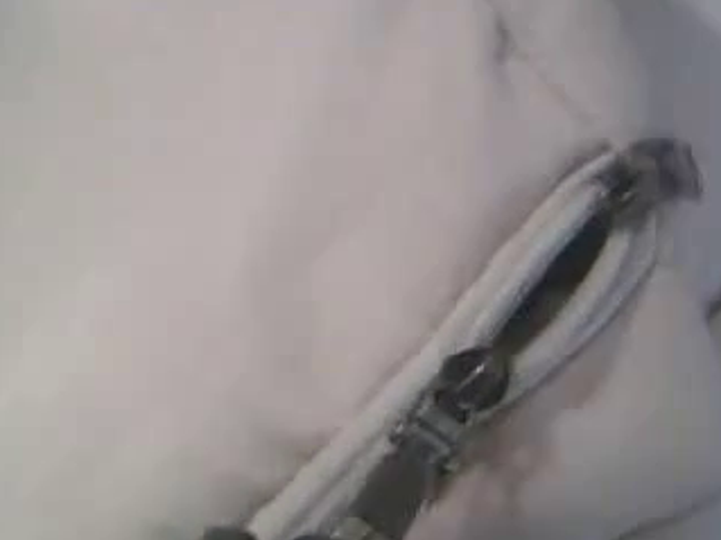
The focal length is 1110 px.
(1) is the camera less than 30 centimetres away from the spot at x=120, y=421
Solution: yes
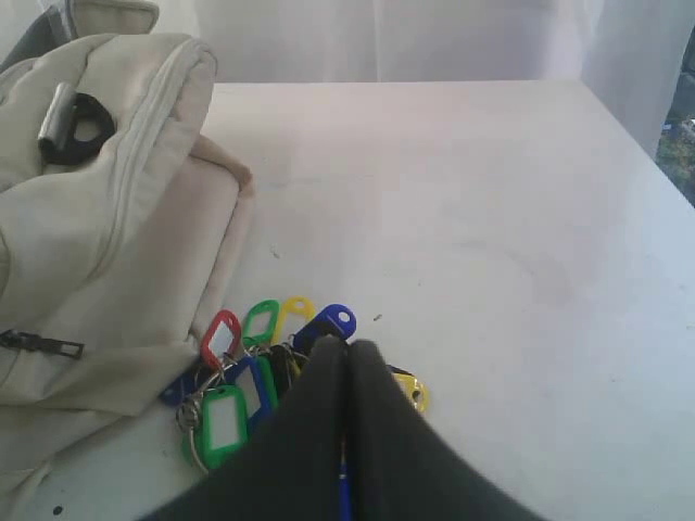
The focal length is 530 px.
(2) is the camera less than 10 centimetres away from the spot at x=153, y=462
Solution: no
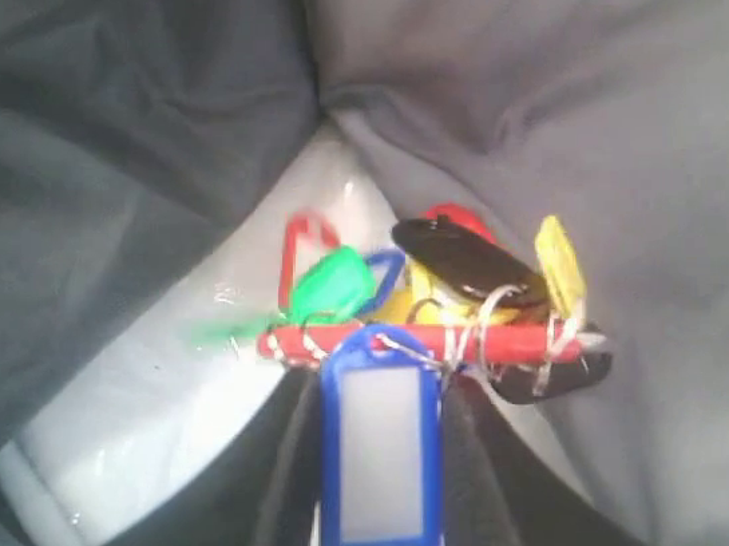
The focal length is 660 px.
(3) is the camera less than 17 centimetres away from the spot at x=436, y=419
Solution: yes
